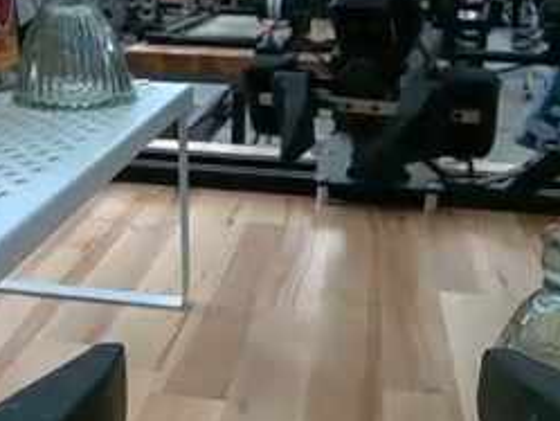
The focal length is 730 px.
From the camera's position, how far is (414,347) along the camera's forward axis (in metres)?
0.472

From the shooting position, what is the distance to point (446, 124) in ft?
1.714

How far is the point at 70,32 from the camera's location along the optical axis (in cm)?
39.9

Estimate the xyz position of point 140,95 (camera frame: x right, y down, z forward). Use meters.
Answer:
(-0.083, -0.067, 0.433)

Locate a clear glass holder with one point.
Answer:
(70, 23)

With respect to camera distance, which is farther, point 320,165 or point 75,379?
point 320,165

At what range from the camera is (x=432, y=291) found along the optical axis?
1.813 feet

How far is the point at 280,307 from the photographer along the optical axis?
1.680 feet

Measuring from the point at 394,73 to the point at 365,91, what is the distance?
2.4cm

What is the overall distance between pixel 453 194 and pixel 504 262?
148 millimetres

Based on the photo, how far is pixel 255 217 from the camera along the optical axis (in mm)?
688

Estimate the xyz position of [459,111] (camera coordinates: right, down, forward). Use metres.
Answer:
(0.125, -0.068, 0.521)

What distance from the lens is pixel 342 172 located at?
2.429 ft

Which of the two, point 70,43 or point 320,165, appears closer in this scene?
point 70,43

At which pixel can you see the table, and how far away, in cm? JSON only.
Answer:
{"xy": [25, 156], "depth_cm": 30.7}

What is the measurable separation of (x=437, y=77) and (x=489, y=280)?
0.169 m

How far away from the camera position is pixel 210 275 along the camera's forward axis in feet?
1.818

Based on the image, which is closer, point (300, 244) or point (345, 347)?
point (345, 347)

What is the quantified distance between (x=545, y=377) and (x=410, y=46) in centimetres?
47.2
